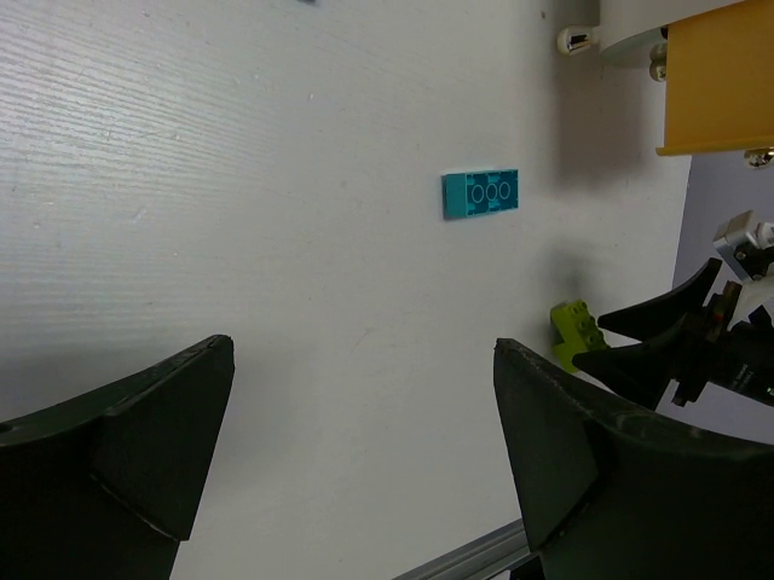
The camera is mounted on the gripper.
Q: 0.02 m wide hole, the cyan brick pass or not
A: no
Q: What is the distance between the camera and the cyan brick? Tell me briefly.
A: 0.355 m from the camera.
